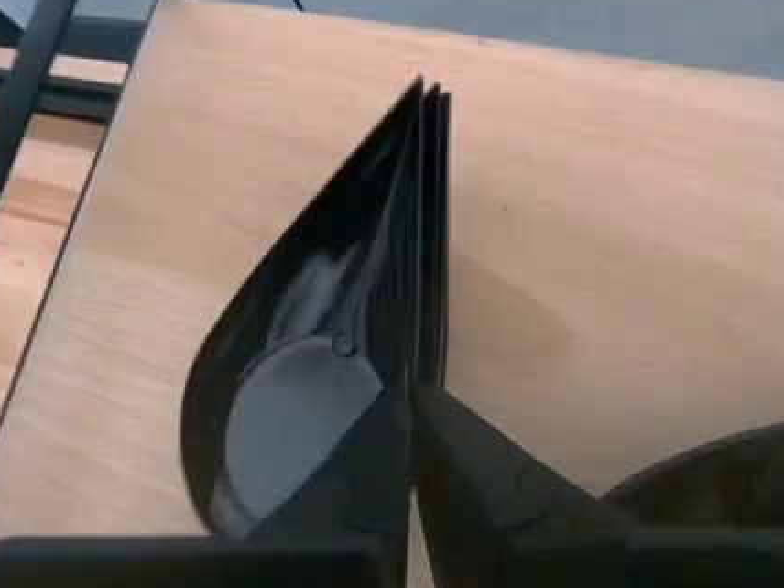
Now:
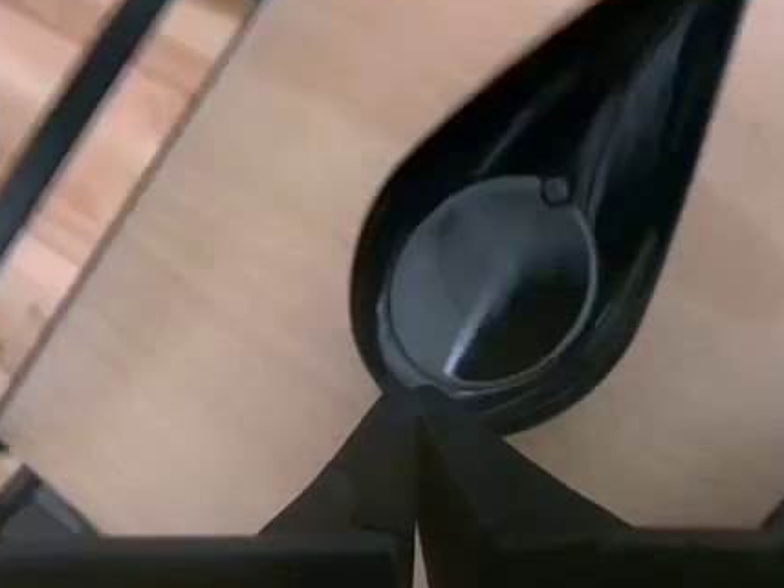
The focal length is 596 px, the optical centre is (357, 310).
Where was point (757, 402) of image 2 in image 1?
[558, 445]
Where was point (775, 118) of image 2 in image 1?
[519, 197]
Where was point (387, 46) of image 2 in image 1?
[199, 202]
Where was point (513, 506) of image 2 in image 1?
on the gripper
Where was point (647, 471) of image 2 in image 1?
hidden
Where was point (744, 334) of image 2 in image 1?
[535, 389]
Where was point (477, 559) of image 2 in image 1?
on the gripper
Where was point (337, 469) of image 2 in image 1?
on the gripper
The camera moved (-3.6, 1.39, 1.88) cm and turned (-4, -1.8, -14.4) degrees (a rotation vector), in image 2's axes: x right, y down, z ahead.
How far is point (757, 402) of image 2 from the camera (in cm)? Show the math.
Same point in image 1: (558, 445)
Lens distortion: small
Corrected for the turn = (558, 445) rotated by (4, 1.8, 14.4) degrees = (541, 451)
Disparity in x = 541 - 757 = -216 px
Pixels from centre = 541 - 357 = 184 px
Depth = (focal length * move right - pixels from centre * move ahead) / disparity = (596 * (-3.6) - 184 * 1.88) / (-216) = (-2145.6 - 345.92) / (-216) = -2491.52 / (-216) = 11.5 cm
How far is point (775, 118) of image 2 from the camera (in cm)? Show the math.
Same point in image 1: (519, 197)
Lens distortion: small
Corrected for the turn = (519, 197) rotated by (4, 1.8, 14.4) degrees = (570, 200)
Disparity in x = 570 - 775 = -205 px
Pixels from centre = 570 - 357 = 213 px
Depth = (focal length * move right - pixels from centre * move ahead) / disparity = (596 * (-3.6) - 213 * 1.88) / (-205) = (-2145.6 - 400.44) / (-205) = -2546.04 / (-205) = 12.4 cm
